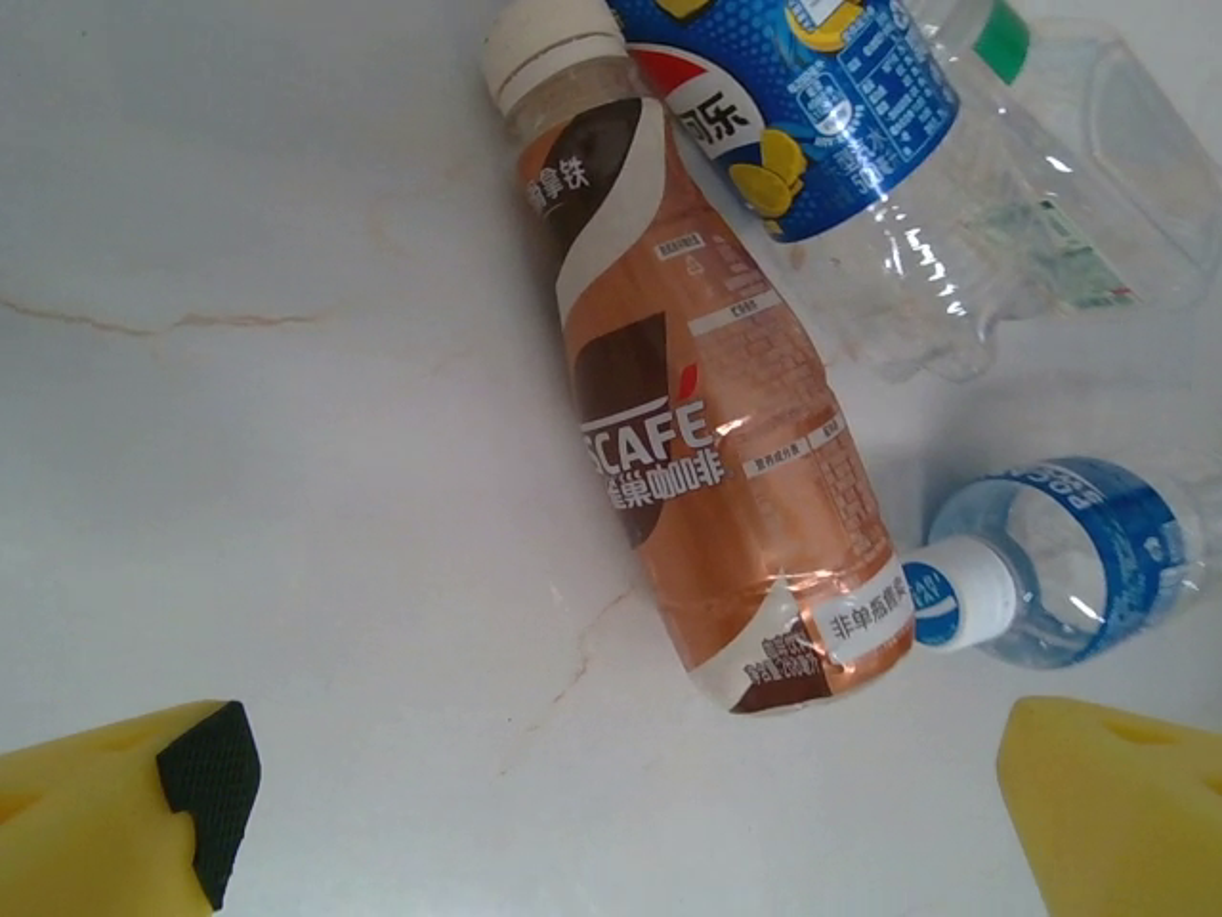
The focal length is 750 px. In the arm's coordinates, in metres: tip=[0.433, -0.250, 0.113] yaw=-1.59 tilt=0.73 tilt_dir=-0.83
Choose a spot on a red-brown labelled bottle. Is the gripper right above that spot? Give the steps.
Red-brown labelled bottle: at (716, 478)
Spot straight below the gripper: (402, 620)
Offset right in the image ≈ 0.050 m
Offset up in the image ≈ 0.032 m
Image right, in the arm's axes = (cos(yaw), sin(yaw)) = (cos(-1.59), sin(-1.59)) = (-0.019, -1.000)
Image up, in the arm's axes = (-sin(yaw), cos(yaw)) = (1.000, -0.019)
Move = offset right × image right + offset up × image up = 0.050 × (-0.019, -1.000) + 0.032 × (1.000, -0.019) = (0.031, -0.051) m
New position = tip + move = (0.433, -0.250) + (0.031, -0.051) = (0.464, -0.301) m
Distance to move = √(0.031² + (-0.051)²) = 0.060 m
Lined up (within 0.02 m)? 0.060 ≥ 0.02, so no
